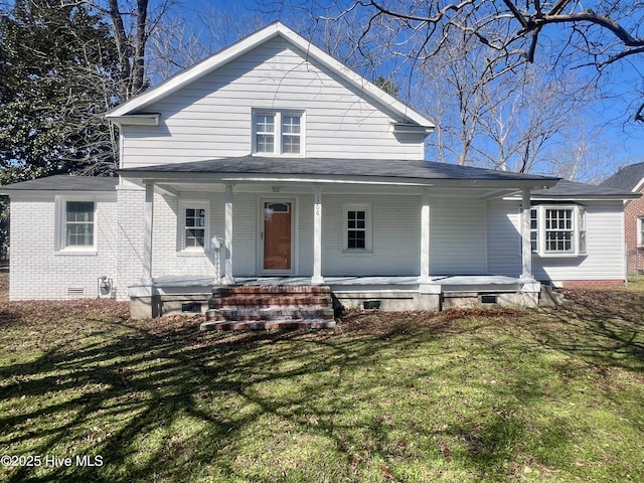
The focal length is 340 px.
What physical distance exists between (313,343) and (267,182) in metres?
4.08

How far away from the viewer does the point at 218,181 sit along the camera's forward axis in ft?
26.5

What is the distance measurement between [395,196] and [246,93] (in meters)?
5.64

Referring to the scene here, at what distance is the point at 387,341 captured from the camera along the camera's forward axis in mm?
6191

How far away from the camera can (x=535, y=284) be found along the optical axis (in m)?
8.98

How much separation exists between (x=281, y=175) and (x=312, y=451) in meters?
6.14

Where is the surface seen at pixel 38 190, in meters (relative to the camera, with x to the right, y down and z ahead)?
(-8.33, -1.49, 9.90)

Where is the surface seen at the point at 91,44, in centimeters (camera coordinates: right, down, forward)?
(-1181, -1006, 1722)

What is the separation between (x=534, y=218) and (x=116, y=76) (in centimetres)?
2121

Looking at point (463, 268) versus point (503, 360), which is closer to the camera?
point (503, 360)

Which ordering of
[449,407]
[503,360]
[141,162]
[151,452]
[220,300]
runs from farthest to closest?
1. [141,162]
2. [220,300]
3. [503,360]
4. [449,407]
5. [151,452]

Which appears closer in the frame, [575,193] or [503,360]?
[503,360]

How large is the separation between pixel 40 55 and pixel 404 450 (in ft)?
74.9

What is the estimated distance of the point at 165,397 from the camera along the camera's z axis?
4.08m

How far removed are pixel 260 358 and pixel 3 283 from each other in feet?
48.8

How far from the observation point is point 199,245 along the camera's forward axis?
10.2 metres

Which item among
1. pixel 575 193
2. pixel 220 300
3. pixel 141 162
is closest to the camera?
pixel 220 300

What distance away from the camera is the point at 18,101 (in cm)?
1684

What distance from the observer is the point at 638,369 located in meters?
4.89

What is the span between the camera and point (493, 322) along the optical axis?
7512mm

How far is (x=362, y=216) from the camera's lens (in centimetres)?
1081

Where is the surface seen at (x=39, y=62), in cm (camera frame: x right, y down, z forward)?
(-1409, -891, 1680)

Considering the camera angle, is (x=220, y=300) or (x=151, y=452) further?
(x=220, y=300)
